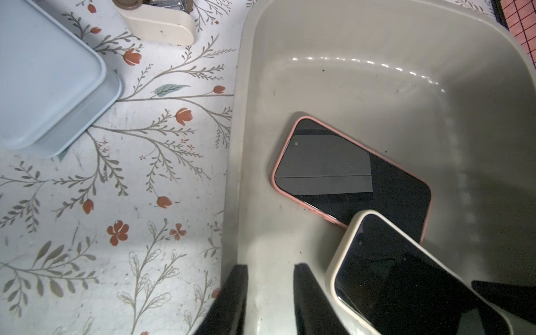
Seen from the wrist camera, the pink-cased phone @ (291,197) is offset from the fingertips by 2.0 cm right.
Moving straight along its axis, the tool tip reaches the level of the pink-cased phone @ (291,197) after 7.1 cm.
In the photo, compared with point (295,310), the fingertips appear higher.
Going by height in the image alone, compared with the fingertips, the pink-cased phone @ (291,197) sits higher.
